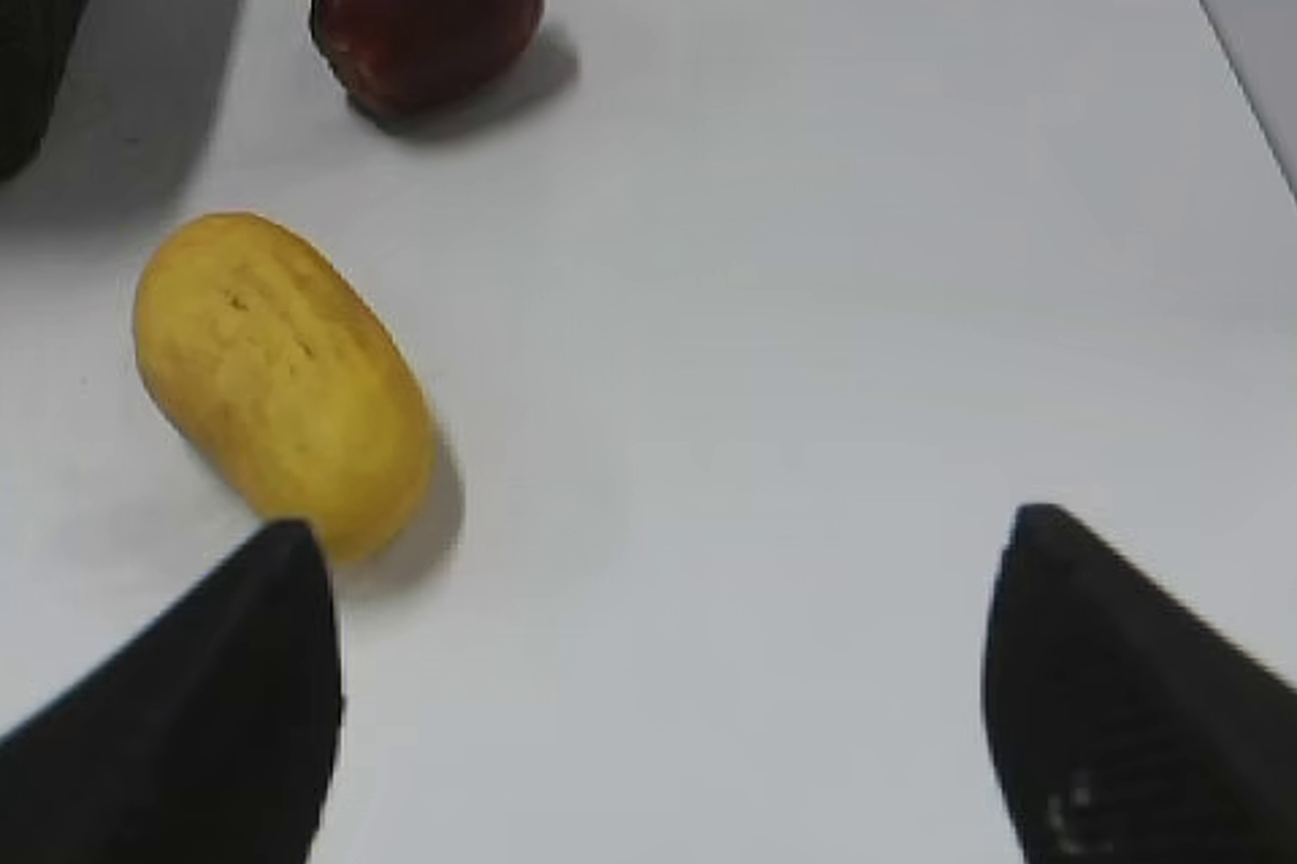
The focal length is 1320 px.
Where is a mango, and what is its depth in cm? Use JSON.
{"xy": [266, 358], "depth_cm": 34.1}
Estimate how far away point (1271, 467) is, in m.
0.408
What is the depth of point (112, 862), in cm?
7.6
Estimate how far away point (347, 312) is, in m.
0.354
